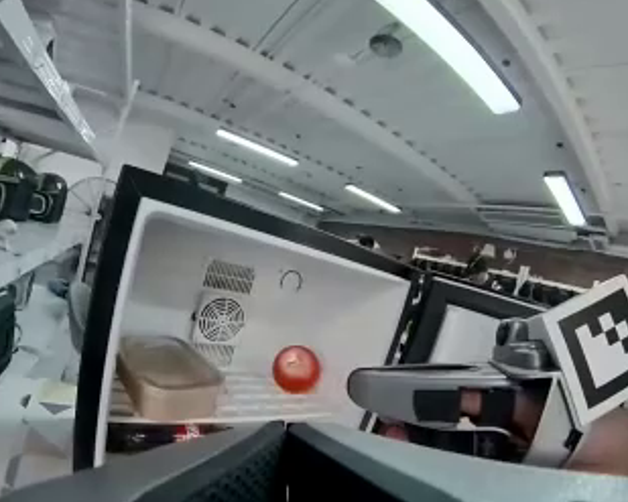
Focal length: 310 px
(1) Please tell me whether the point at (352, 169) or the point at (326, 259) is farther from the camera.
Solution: The point at (352, 169)
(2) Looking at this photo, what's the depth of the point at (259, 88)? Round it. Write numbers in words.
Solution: Three hundred six centimetres
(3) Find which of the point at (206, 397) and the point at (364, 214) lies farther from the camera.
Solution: The point at (364, 214)
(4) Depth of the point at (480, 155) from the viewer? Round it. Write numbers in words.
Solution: Three hundred eighteen centimetres
